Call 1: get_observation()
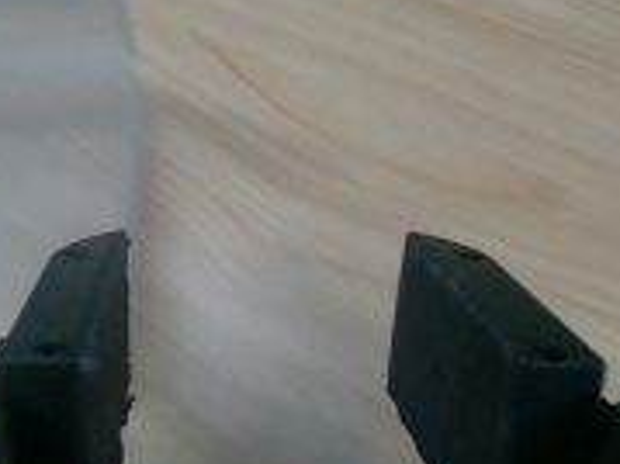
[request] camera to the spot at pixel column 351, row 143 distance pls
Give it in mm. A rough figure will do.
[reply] The range from the camera to the spot at pixel column 351, row 143 is 181 mm.
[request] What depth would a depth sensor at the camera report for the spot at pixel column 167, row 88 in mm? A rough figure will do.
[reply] The spot at pixel column 167, row 88 is at a depth of 185 mm.
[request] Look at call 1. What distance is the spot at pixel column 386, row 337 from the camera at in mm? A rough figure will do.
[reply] The spot at pixel column 386, row 337 lies at roughly 154 mm from the camera.
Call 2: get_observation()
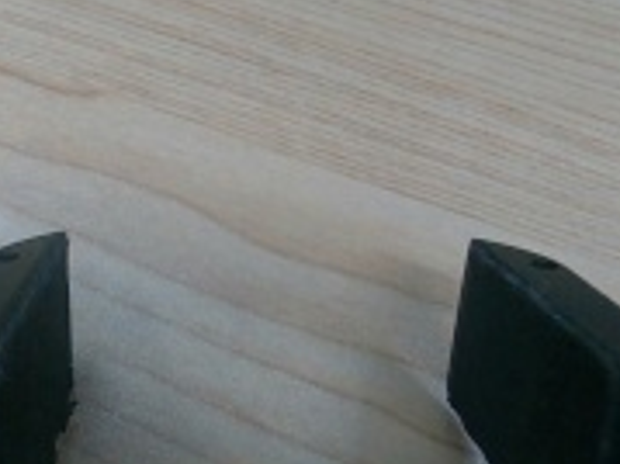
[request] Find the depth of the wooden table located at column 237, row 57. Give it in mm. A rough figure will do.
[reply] The wooden table located at column 237, row 57 lies at roughly 142 mm from the camera.
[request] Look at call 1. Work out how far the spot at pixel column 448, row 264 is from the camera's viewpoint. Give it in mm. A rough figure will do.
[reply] The range from the camera to the spot at pixel column 448, row 264 is 98 mm.
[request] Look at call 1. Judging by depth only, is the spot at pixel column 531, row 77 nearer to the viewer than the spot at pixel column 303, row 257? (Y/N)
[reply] N.
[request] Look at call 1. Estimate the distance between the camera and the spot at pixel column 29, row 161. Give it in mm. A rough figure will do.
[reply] Measured from the camera, the spot at pixel column 29, row 161 is 169 mm away.
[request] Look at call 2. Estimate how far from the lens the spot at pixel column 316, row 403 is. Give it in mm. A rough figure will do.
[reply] From the lens, the spot at pixel column 316, row 403 is about 108 mm away.
